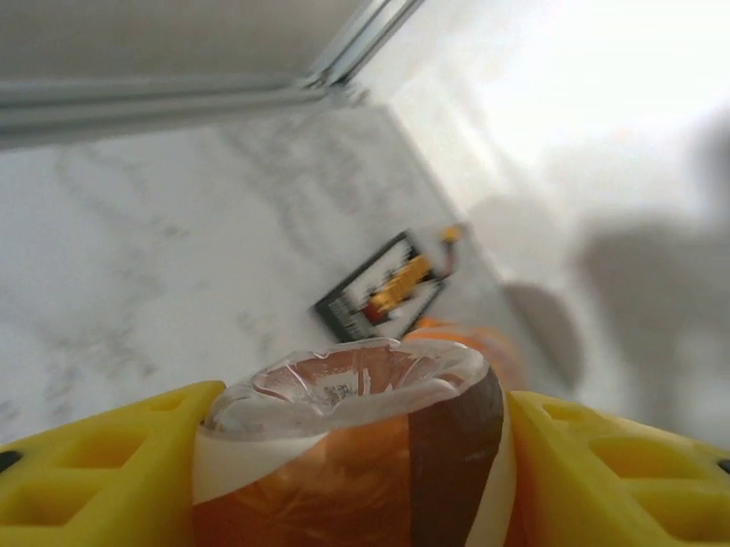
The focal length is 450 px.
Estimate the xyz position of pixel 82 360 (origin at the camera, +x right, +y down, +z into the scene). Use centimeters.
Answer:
(-14.1, 4.5, 22.2)

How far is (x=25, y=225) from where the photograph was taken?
0.757 ft

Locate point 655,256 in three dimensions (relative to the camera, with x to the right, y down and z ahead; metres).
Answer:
(0.295, -0.015, 0.447)

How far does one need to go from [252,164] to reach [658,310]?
43.1 centimetres

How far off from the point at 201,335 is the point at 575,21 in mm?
429

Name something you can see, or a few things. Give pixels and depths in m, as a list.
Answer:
- small black tray (382, 291): 0.364 m
- brown-labelled bottle (354, 446): 0.063 m

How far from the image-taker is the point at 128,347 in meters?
0.238

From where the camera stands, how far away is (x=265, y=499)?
0.208ft

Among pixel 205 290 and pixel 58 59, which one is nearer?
pixel 205 290

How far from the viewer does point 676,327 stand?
0.459 metres

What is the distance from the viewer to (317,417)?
6.8cm

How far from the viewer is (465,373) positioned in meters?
0.081

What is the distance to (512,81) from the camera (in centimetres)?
46.3

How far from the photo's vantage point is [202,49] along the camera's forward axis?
390 mm

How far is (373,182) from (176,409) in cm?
39.8

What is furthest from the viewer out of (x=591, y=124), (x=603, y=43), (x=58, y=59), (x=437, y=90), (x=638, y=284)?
(x=437, y=90)

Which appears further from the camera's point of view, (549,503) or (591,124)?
(591,124)
